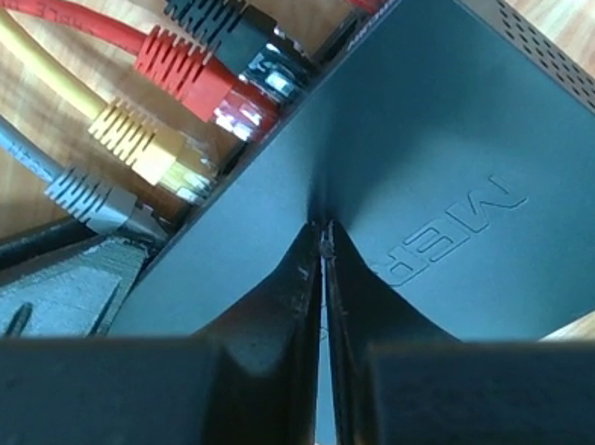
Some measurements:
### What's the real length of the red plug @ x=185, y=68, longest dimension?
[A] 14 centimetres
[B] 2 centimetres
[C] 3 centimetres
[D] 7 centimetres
[C]

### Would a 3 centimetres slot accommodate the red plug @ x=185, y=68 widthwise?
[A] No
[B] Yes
[B]

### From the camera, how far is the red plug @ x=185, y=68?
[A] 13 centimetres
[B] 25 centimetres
[A]

